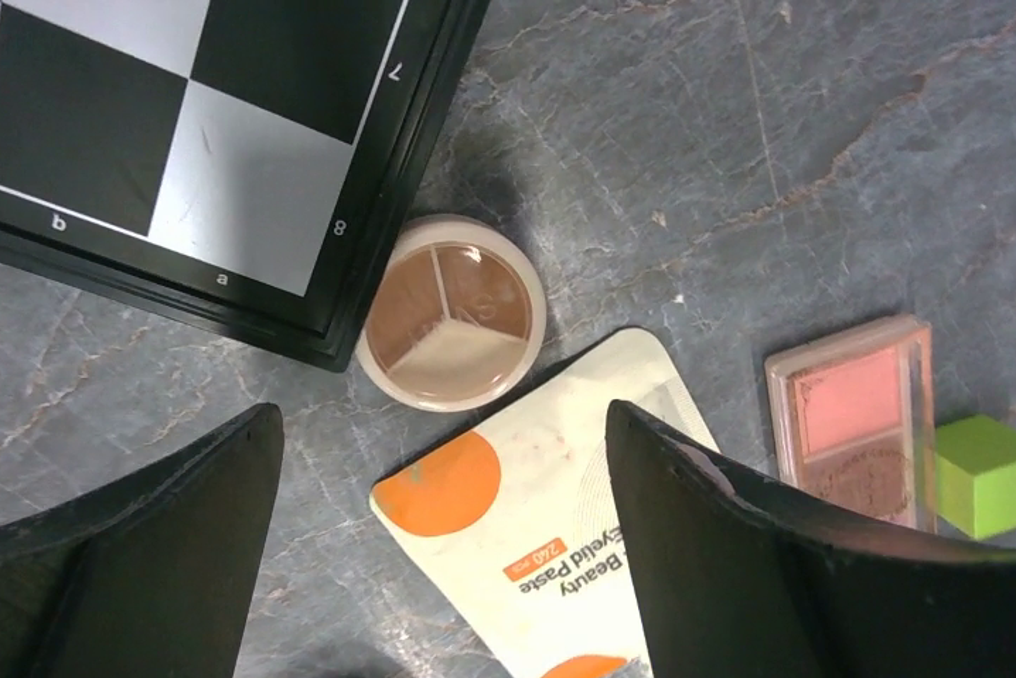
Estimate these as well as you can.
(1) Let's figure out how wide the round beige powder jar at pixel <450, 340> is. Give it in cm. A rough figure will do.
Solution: ~4 cm
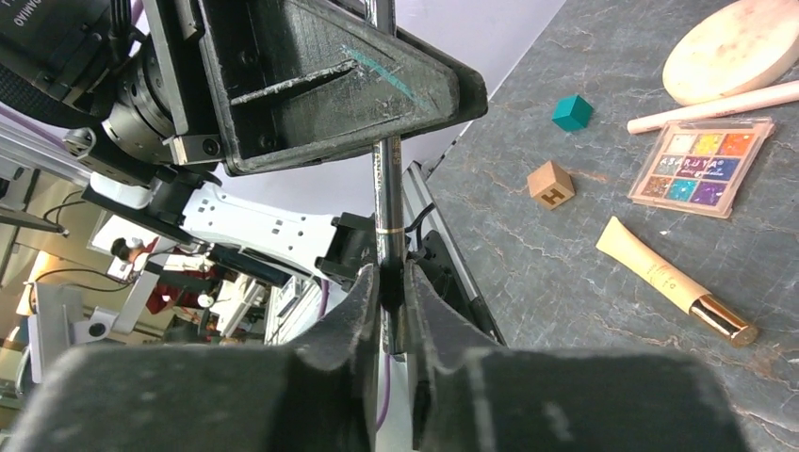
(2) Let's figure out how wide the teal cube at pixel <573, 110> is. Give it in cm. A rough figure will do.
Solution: ~4 cm
